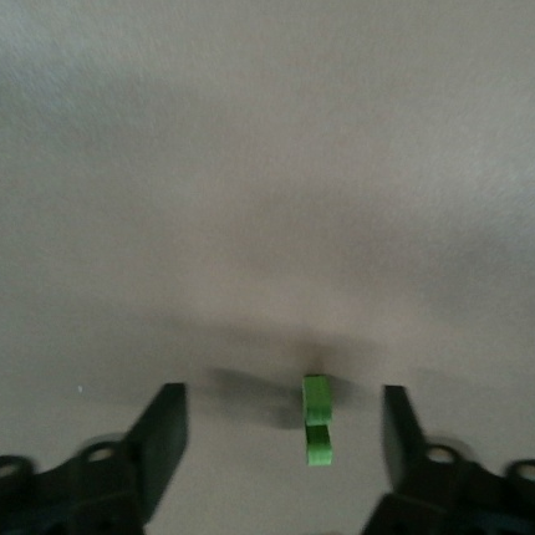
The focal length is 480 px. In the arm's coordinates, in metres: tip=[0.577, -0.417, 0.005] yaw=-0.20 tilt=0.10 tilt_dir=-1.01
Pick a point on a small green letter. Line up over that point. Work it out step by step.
Small green letter: at (316, 418)
Going straight down, the gripper lands at: (283, 408)
Error right in the image ≈ 0.011 m
Error up in the image ≈ 0.005 m (measured parallel to the ground, though from here the point appears below the landing spot)
Image right, in the arm's axes = (cos(yaw), sin(yaw)) = (cos(-0.20), sin(-0.20)) = (0.980, -0.199)
Image up, in the arm's axes = (-sin(yaw), cos(yaw)) = (0.199, 0.980)
Move = error right × image right + error up × image up = 0.011 × (0.980, -0.199) + 0.005 × (0.199, 0.980) = (0.012, 0.003) m
Goal = tip + move = (0.577, -0.417) + (0.012, 0.003) = (0.589, -0.414) m
Length of the move = √(0.012² + 0.003²) = 0.012 m
Lined up already (within 0.02 m)? 0.012 < 0.02, so yes
